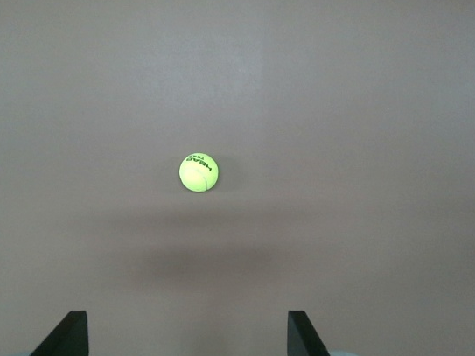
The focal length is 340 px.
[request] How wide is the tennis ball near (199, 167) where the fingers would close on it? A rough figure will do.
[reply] 6 centimeters
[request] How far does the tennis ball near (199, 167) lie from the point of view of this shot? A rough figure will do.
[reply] 56 centimeters
